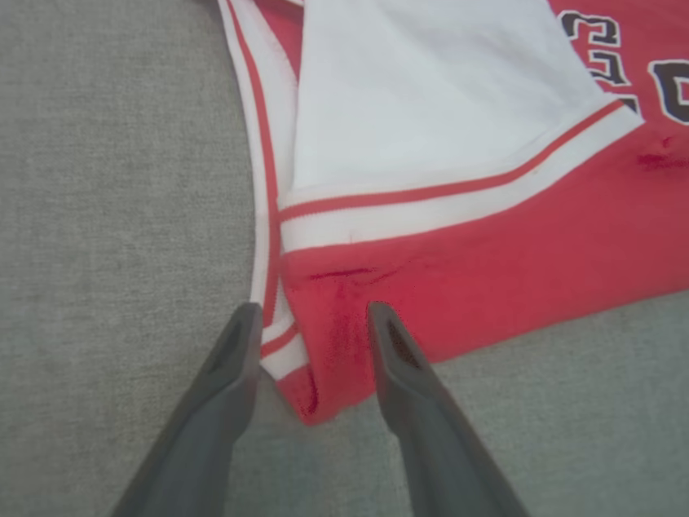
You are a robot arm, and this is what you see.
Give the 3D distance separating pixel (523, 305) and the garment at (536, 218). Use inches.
1.3 in.

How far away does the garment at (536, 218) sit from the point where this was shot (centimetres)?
15.1 cm.

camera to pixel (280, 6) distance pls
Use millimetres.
154 mm.

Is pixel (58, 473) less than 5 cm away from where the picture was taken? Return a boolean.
False

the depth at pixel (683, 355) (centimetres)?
16.4 cm.

